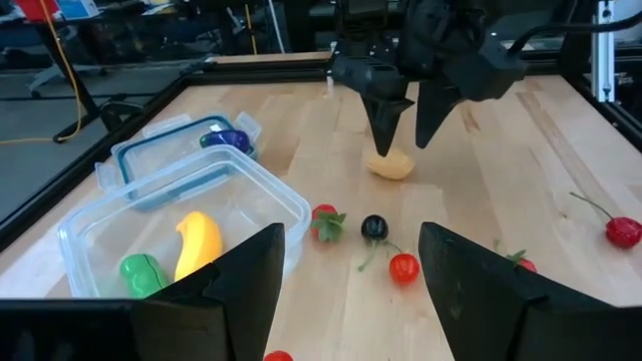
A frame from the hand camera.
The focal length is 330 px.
Would a 7.2cm advance of the TCP along its approach vector fall short of the strawberry at [326, 226]? Reply YES or NO.
YES
Compared with the jaws, is the yellow plastic toy banana on the left or the right? Use a full sentence.
To center on the yellow plastic toy banana, the arm must translate left.
How far in the gripper's pointing direction does the yellow plastic toy banana lie beyond the fingertips? Use a full sentence.
The yellow plastic toy banana lies ahead of the gripper tips, along the gripper axis, by 17cm.
